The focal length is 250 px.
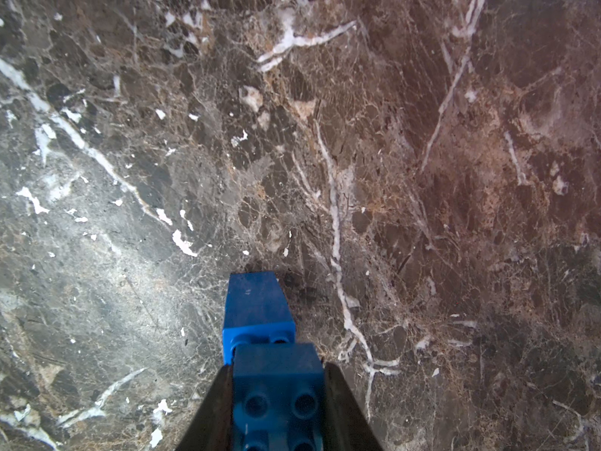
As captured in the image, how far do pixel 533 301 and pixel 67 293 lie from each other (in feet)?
1.22

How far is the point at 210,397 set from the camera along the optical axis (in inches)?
2.88

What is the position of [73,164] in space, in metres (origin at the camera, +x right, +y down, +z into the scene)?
(-0.142, -0.036, 0.144)

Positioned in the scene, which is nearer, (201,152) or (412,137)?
(201,152)

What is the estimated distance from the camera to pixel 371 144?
0.19 meters

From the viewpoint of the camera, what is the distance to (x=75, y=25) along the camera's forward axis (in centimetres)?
13.7

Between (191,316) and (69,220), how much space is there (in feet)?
0.32

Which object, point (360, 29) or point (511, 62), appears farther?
point (511, 62)

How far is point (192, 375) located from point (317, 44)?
23.5 cm

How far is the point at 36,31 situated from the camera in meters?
0.13

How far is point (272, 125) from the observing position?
17.1 centimetres

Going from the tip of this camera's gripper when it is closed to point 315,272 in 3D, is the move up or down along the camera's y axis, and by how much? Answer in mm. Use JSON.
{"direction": "up", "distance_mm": 20}

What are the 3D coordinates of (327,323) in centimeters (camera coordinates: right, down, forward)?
(2.0, 7.2, 20.0)

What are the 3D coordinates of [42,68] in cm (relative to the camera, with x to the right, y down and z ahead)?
(-15.2, -8.6, 13.5)

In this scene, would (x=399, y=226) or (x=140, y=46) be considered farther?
(x=399, y=226)

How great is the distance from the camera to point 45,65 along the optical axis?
135mm

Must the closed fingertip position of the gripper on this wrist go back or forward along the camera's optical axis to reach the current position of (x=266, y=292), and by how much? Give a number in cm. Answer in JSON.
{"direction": "forward", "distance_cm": 5.4}

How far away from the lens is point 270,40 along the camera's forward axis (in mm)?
164

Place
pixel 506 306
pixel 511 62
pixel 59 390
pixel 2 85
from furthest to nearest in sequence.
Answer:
pixel 506 306
pixel 511 62
pixel 59 390
pixel 2 85

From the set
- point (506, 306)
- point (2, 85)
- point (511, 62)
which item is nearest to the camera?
point (2, 85)

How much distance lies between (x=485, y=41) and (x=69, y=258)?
0.32 m

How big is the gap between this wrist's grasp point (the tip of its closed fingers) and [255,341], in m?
0.02

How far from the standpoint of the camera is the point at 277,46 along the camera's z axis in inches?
6.51

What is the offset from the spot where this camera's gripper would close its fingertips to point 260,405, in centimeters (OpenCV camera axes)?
(-0.4, 0.3, -1.2)

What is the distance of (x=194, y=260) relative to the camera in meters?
0.17

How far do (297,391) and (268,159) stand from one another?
0.432 feet

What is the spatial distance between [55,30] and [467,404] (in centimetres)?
40.6
